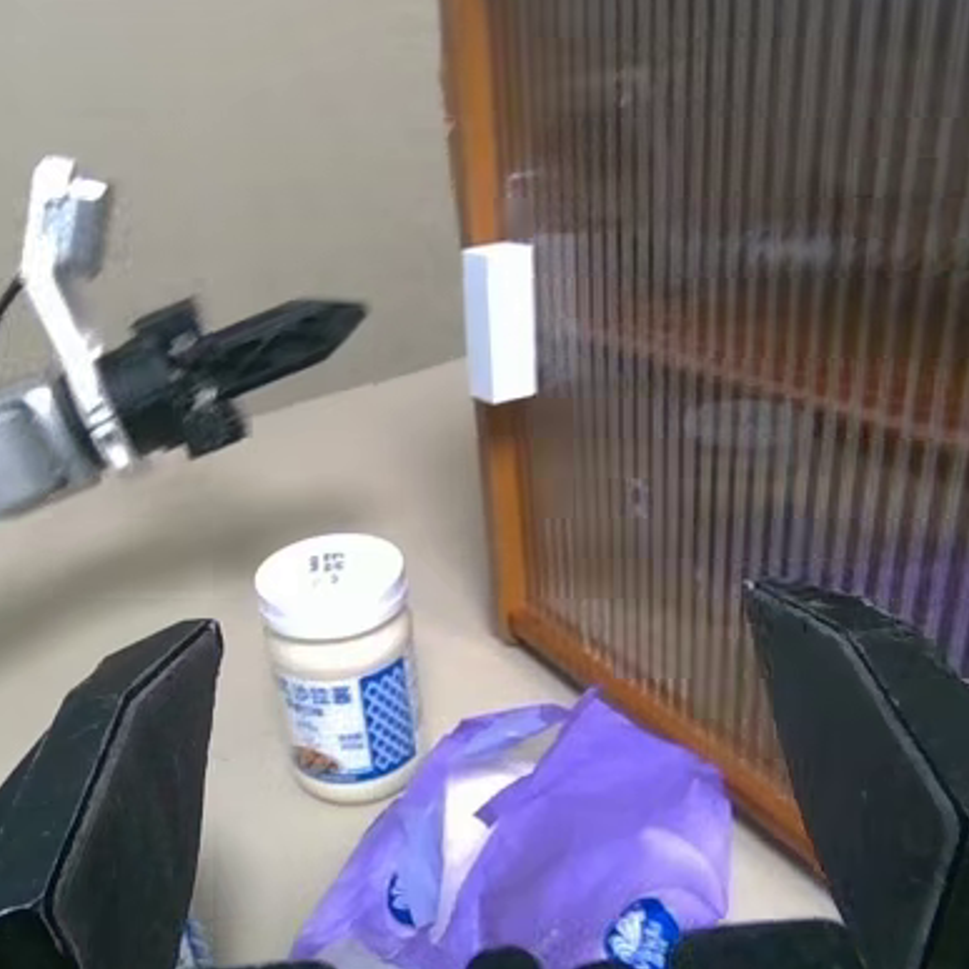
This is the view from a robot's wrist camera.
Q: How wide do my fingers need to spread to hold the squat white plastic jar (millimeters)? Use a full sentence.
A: The width of the squat white plastic jar is 49 millimetres.
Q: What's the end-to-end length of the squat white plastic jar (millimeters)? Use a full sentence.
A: The overall length of the squat white plastic jar works out to 99 millimetres.
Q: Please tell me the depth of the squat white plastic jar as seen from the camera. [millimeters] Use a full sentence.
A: The squat white plastic jar lies at roughly 342 millimetres from the camera.
